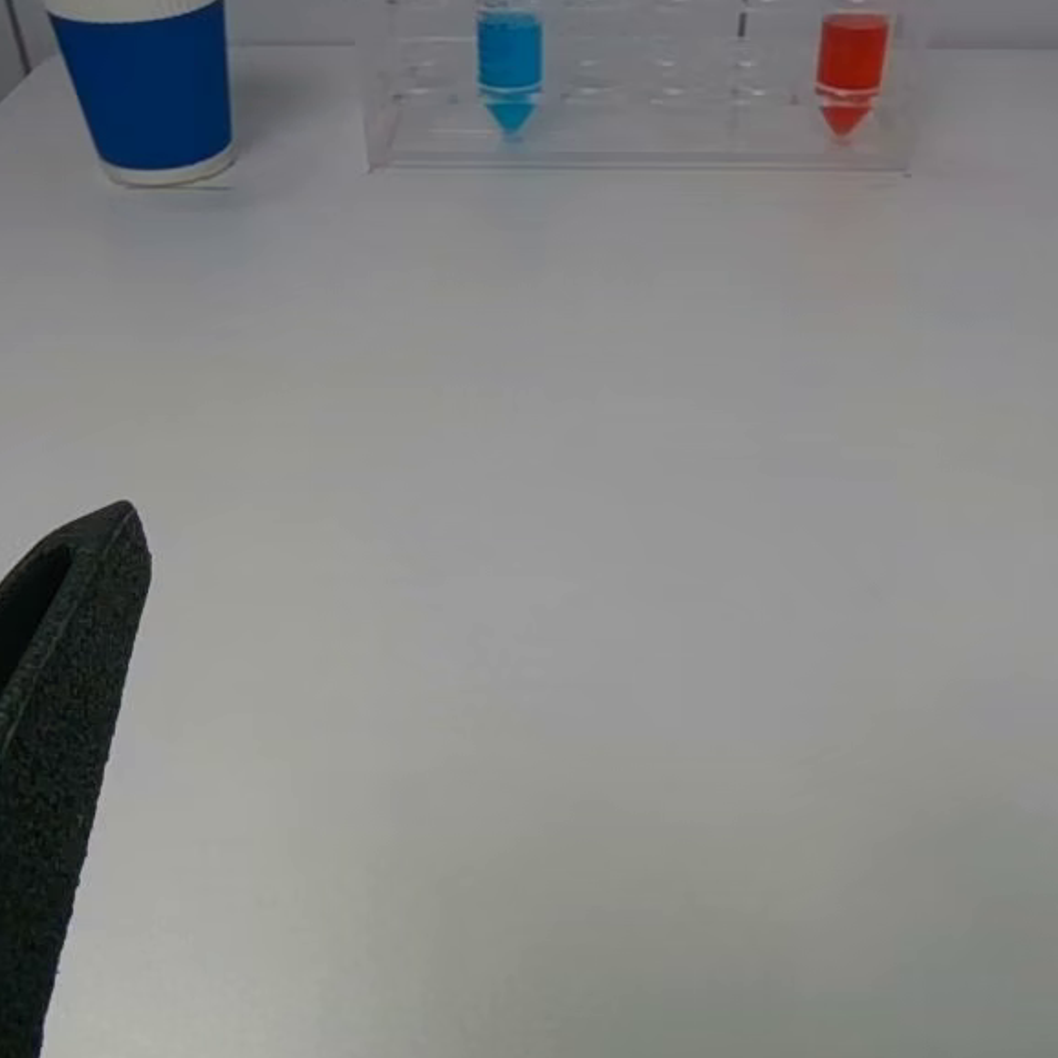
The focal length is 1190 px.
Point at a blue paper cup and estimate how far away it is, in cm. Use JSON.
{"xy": [151, 90], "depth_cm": 47.7}
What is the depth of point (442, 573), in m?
0.319
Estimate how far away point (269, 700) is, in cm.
28.5
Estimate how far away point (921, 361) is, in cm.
39.6
